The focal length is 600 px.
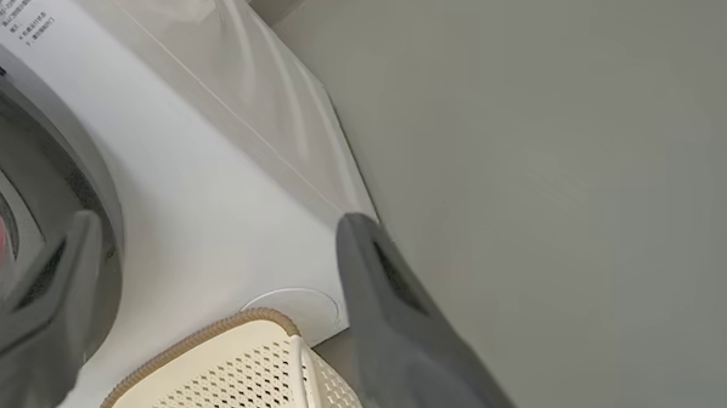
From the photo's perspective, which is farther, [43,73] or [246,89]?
[246,89]

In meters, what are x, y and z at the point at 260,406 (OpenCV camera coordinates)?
(-0.108, 0.212, 0.647)

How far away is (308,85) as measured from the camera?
0.784 m

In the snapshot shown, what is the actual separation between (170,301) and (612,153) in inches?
16.75

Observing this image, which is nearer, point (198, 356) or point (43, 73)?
point (43, 73)

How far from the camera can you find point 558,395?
52.4 centimetres

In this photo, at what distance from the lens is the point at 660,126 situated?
59.5 cm

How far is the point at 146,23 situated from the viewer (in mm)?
431

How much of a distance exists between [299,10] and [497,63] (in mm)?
502

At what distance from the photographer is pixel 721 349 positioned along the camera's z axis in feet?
1.582

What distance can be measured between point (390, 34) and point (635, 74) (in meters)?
0.366

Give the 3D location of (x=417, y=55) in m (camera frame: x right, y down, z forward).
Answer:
(0.073, -0.205, 0.853)

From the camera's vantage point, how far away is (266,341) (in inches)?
23.08

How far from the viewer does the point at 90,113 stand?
16.07 inches

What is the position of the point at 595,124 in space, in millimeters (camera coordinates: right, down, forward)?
(213, -78, 636)

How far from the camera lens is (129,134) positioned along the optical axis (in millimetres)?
429

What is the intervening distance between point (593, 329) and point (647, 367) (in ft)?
0.149

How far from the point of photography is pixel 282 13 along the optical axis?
112.6cm

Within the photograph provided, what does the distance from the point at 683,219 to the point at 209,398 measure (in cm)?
45.7

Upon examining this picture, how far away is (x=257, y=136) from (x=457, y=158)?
11.26 inches
